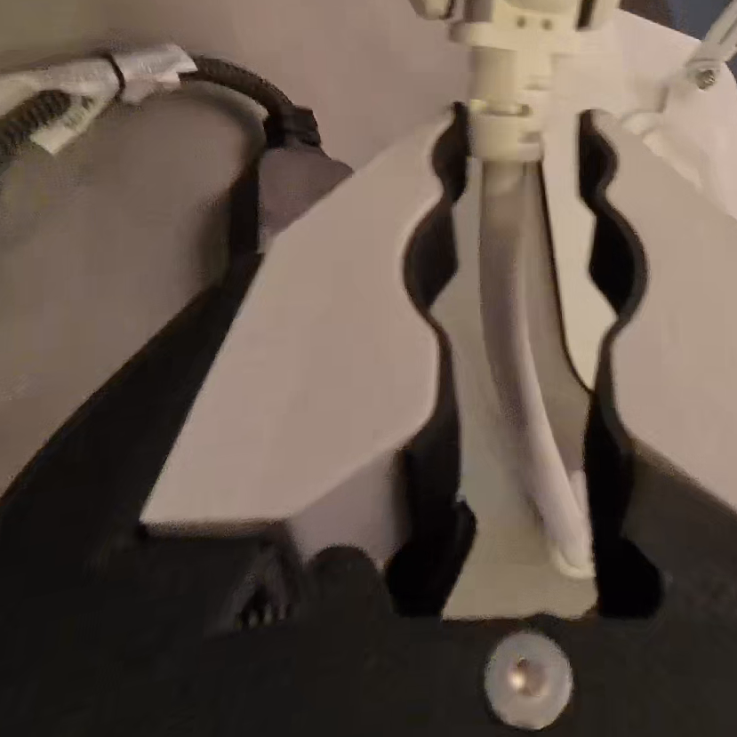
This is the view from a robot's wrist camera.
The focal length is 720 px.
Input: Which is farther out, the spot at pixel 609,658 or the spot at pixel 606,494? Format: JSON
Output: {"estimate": "spot at pixel 606,494"}
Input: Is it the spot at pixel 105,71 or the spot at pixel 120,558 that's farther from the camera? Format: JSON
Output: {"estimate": "spot at pixel 105,71"}
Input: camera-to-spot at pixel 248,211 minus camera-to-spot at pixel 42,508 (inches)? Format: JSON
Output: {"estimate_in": 6}
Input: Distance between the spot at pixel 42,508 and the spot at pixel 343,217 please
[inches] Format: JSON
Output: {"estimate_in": 2}
